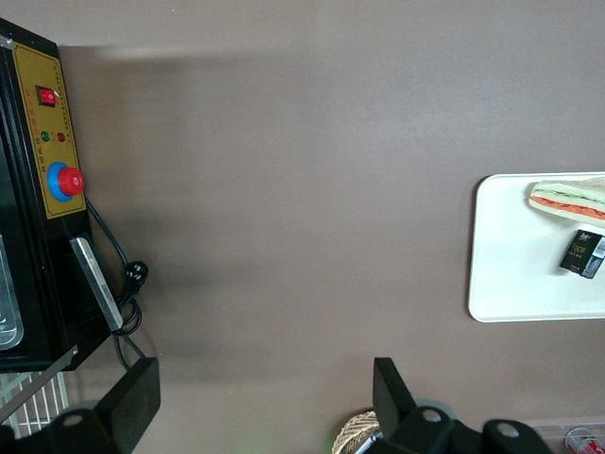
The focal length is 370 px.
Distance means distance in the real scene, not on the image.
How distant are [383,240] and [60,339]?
0.495m

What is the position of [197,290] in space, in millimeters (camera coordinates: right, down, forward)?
(-185, 101, 626)

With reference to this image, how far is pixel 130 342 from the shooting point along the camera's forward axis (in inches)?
25.27

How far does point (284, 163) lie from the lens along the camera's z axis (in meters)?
0.585

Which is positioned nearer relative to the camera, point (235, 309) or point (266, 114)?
point (266, 114)

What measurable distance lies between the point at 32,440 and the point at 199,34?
1.902ft

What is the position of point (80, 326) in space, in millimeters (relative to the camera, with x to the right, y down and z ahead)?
(-330, 139, 536)

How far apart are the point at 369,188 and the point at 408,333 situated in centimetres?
26.8

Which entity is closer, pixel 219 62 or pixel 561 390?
pixel 219 62

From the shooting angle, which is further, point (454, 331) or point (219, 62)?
point (454, 331)

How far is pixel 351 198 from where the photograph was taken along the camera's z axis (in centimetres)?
59.6

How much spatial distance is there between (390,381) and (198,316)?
1.870 feet

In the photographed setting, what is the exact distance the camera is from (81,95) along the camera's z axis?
0.558 meters

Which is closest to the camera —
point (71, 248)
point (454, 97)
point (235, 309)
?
point (71, 248)

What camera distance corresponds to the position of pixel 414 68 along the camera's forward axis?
0.557 metres

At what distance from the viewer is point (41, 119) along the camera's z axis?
0.485 metres

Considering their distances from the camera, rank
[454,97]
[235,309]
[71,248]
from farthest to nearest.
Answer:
[235,309] > [454,97] > [71,248]

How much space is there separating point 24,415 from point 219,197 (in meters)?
0.519

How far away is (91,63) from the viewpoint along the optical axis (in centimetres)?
55.0

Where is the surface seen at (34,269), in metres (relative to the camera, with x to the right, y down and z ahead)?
(-0.347, 0.048, 0.467)

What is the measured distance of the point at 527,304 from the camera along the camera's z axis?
638 millimetres

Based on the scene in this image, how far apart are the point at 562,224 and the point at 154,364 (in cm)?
67.8

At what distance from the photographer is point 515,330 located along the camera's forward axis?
0.649m
